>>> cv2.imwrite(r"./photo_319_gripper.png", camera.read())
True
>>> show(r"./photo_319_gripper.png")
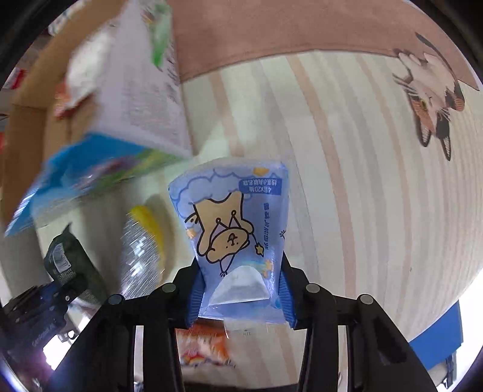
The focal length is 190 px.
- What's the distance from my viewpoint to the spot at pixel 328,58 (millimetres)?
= 139
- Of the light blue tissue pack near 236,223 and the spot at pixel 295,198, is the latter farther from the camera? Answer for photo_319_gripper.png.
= yes
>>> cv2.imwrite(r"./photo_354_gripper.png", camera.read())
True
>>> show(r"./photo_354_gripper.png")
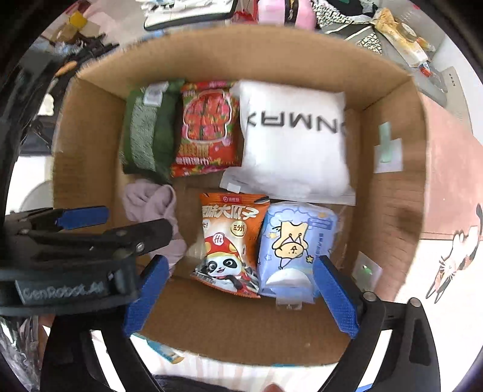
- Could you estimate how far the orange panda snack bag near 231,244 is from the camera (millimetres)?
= 169
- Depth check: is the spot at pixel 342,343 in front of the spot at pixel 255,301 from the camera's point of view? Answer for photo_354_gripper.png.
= yes
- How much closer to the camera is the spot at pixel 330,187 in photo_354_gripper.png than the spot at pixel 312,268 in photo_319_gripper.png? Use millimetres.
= 24
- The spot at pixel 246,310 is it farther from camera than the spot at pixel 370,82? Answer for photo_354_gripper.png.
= yes
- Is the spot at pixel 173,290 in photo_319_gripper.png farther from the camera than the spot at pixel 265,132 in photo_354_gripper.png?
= no
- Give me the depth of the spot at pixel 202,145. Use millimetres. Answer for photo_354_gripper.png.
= 167
